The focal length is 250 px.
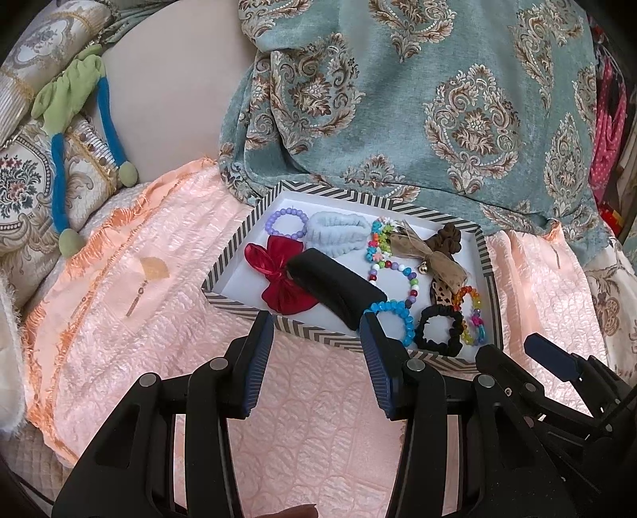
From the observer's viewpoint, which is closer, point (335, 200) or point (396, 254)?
point (396, 254)

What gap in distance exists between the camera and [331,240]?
11.50 inches

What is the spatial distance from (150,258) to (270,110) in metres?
0.314

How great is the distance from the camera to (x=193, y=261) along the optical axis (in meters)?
0.317

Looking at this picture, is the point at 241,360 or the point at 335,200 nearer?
the point at 241,360

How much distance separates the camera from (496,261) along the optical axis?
0.986 feet

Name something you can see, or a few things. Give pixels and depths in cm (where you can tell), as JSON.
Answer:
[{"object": "bell", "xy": [423, 269], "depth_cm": 29.7}, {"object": "black foam clip", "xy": [339, 287], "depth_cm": 24.8}, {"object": "purple bracelet", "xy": [286, 223]}, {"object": "black scrunchie", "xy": [440, 331], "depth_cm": 24.1}, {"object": "red bow", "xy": [279, 271], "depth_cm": 27.3}, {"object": "blue bead bracelet", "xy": [392, 321]}]

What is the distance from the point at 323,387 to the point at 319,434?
0.046m

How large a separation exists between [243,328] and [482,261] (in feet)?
1.049

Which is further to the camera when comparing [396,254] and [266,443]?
[396,254]

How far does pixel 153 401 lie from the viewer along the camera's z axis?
5.6cm

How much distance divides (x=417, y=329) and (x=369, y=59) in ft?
1.317

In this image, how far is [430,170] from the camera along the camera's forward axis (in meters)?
0.375

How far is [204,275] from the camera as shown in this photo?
0.269 metres

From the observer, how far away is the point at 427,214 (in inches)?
13.41

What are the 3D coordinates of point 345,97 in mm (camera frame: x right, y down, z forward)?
(50, -271, 342)

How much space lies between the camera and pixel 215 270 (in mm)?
262

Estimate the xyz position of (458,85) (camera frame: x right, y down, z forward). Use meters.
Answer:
(0.259, -0.317, 0.300)
